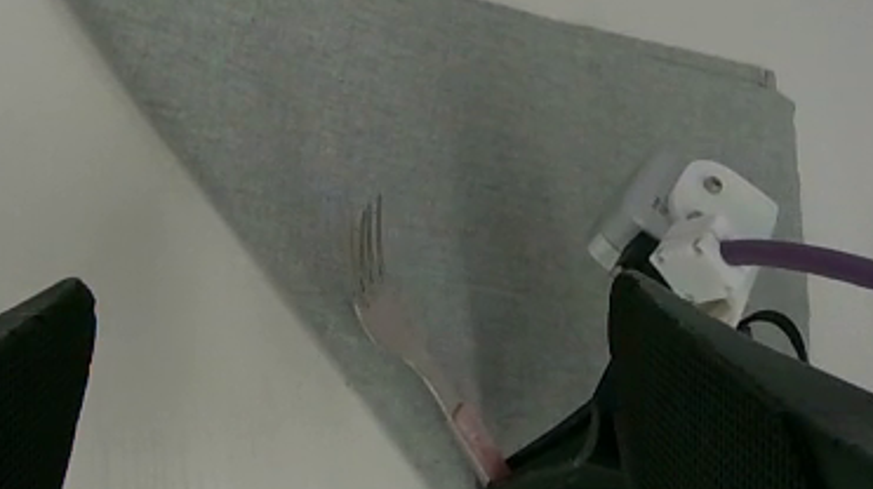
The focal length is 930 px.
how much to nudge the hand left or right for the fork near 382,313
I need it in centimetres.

1.5 centimetres to the right

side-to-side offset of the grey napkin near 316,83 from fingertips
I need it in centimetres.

1.4 centimetres to the left

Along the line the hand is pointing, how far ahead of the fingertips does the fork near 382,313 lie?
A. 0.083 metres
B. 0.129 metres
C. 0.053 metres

B

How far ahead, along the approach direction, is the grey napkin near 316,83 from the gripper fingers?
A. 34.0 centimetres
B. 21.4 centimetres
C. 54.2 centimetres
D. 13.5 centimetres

B

